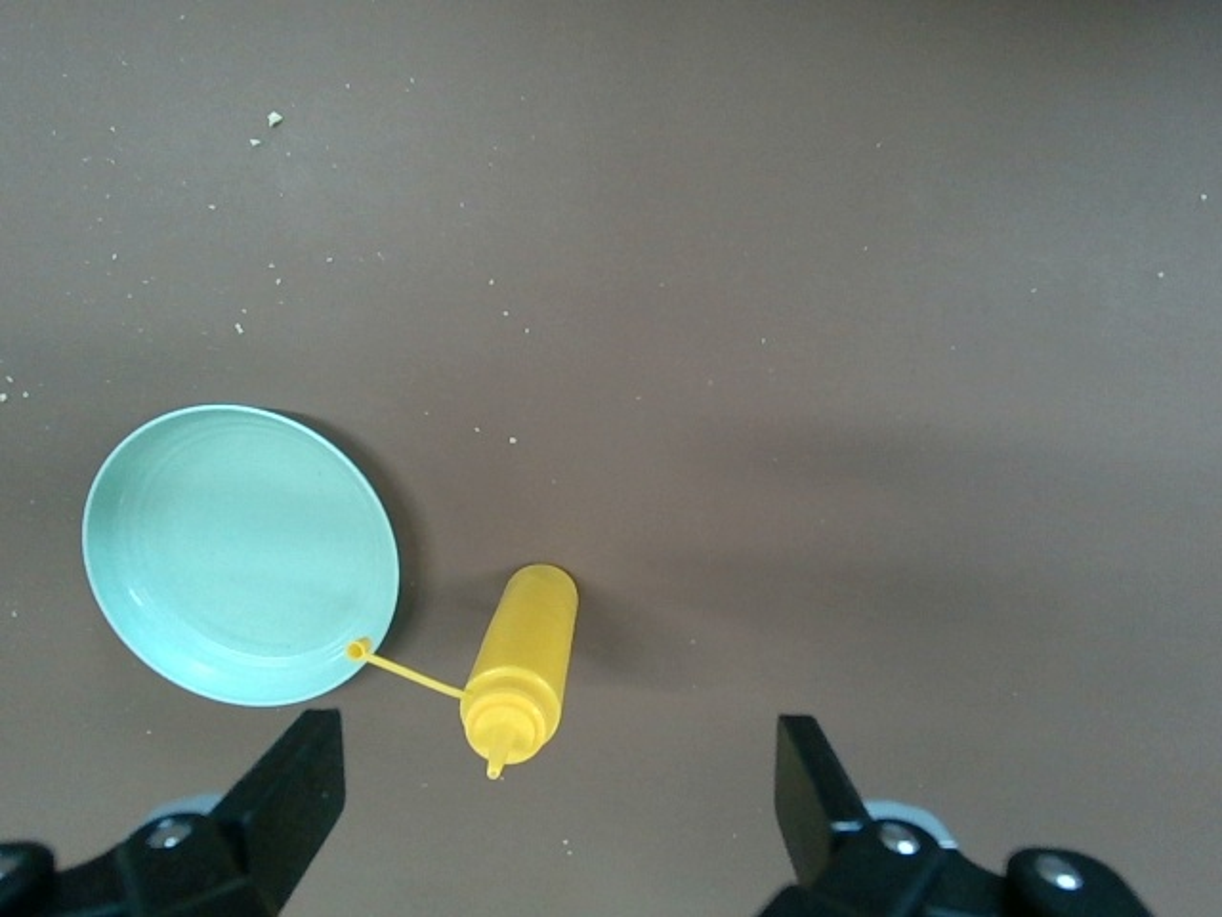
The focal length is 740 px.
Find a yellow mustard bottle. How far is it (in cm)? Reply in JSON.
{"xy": [510, 705], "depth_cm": 33.8}
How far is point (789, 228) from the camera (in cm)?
42.6
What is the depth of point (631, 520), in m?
0.47
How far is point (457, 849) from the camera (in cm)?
53.2
